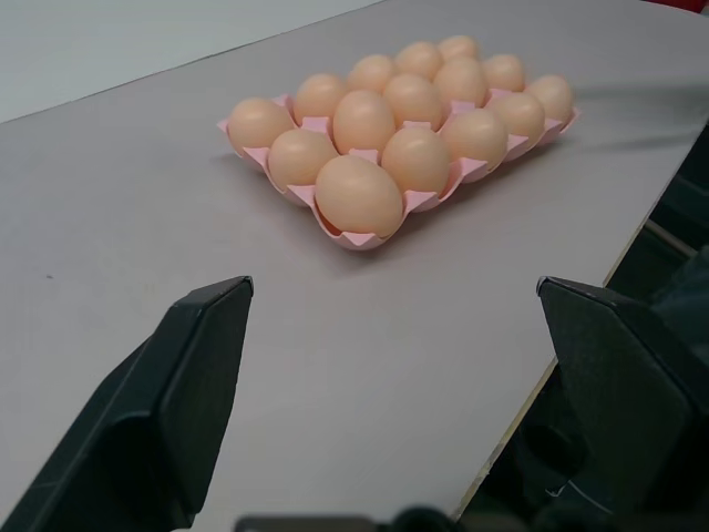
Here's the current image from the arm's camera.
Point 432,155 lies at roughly 23.3 centimeters from the camera.
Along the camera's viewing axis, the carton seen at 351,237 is 21.8 centimeters out.
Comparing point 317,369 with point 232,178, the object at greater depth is point 232,178.
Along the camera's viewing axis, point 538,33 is 50.3 centimeters out.
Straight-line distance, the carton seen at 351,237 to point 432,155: 6.4 centimeters.
